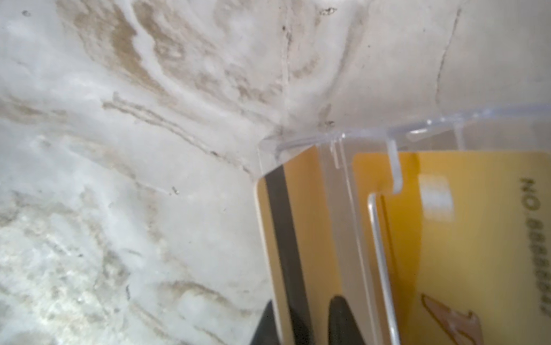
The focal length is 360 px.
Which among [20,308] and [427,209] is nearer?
[427,209]

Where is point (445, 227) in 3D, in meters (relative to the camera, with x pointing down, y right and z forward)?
(0.011, 0.040, 0.083)

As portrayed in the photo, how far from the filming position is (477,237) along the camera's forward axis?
0.076 meters

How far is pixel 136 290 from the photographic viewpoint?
13.4 centimetres

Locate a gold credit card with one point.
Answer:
[291,234]

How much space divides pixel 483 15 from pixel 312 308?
11.4 centimetres

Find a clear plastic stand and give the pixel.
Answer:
[413,128]

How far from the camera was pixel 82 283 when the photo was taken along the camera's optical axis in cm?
13.4

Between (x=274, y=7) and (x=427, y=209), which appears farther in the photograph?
(x=274, y=7)

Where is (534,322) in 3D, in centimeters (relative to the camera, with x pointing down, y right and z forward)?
(2.7, 5.1, 7.0)

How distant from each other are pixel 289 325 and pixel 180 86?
80 millimetres

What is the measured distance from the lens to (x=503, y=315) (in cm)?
7.6

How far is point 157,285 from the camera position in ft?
0.440

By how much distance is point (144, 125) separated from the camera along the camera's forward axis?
12.7 centimetres

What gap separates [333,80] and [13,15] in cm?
10.9

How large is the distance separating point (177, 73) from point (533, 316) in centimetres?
11.5

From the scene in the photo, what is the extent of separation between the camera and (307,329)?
0.298 ft

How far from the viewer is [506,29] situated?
0.125m
